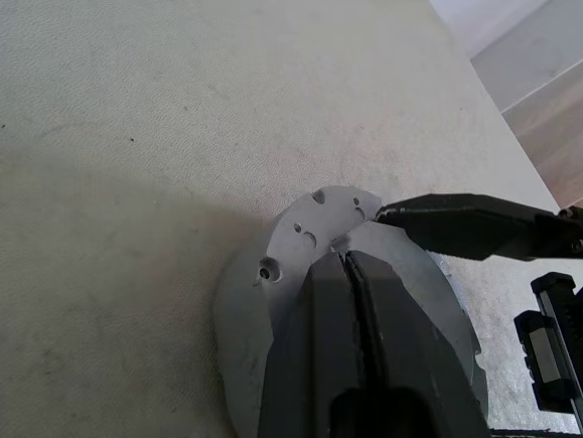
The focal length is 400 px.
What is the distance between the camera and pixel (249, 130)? About 157 millimetres.
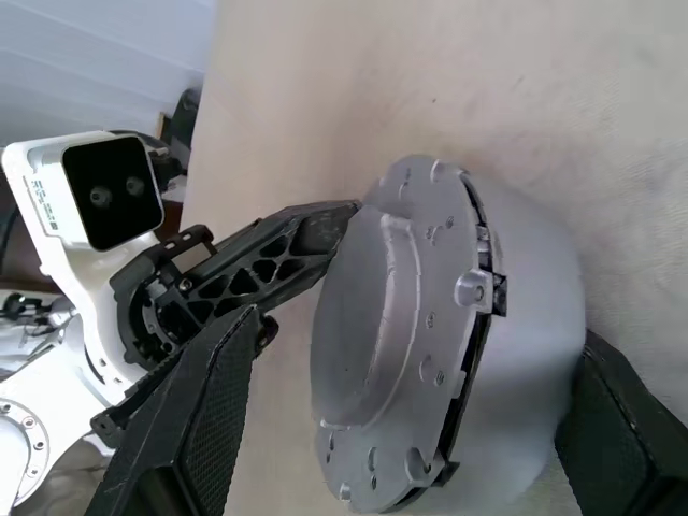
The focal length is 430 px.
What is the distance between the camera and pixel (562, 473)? About 91 millimetres.
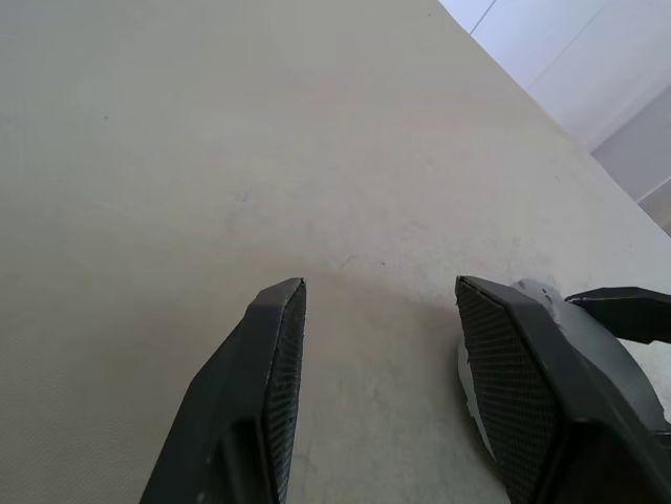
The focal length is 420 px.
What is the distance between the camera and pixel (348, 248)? About 192 millimetres.
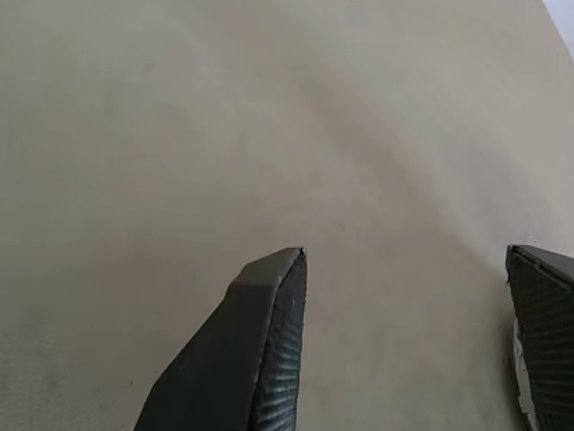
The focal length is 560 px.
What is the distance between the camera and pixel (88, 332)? About 111 millimetres.
